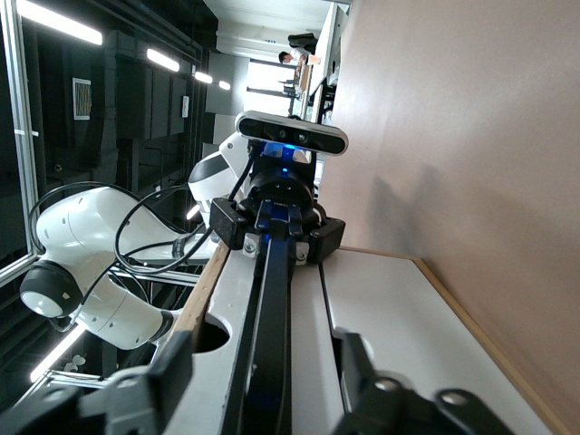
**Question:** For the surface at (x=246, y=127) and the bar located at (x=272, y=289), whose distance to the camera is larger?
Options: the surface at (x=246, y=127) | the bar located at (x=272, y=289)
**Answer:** the surface at (x=246, y=127)

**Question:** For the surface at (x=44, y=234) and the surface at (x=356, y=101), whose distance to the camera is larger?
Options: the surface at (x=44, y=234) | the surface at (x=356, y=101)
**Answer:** the surface at (x=356, y=101)

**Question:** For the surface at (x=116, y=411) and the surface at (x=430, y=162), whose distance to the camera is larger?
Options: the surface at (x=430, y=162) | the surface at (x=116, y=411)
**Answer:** the surface at (x=430, y=162)

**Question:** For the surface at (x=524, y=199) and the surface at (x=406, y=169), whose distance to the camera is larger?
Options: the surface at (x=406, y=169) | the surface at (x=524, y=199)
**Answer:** the surface at (x=406, y=169)

